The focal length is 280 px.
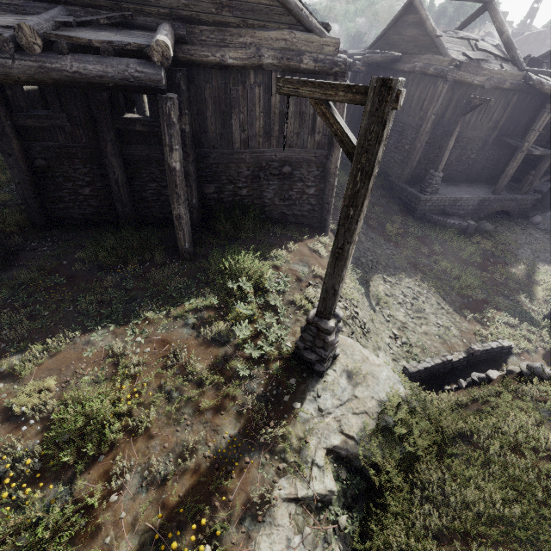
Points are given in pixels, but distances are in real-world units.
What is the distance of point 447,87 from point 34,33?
54.5 feet

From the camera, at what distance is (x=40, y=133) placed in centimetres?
762

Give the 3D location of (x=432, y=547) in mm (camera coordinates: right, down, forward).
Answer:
(2045, 3536, 3586)

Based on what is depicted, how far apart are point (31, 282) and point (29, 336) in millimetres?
2047

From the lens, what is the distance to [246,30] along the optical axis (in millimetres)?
7156

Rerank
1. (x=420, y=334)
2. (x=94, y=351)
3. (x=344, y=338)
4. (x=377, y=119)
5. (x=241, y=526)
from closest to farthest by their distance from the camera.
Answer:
(x=377, y=119)
(x=241, y=526)
(x=94, y=351)
(x=344, y=338)
(x=420, y=334)

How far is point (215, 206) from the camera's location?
939cm

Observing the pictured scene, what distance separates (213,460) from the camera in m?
4.11

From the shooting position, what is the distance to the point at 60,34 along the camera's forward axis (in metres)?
5.24

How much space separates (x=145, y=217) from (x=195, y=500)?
8.35 m

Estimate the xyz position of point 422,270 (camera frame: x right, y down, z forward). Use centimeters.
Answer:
(674, -22, 1264)

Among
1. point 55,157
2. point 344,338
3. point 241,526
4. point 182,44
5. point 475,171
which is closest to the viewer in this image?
point 241,526

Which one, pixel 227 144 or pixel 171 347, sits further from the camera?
pixel 227 144

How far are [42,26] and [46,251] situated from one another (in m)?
5.23

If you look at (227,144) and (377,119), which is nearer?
(377,119)

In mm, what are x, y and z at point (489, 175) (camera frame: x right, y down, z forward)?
(14281, -6695, 18391)

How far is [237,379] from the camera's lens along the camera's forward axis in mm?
5164

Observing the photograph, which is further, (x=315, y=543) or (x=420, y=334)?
(x=420, y=334)

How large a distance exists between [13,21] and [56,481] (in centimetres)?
833

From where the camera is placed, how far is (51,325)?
19.0 feet

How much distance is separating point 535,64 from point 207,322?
95.5ft

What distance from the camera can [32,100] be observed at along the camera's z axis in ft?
27.2

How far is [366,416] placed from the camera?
4.98 meters
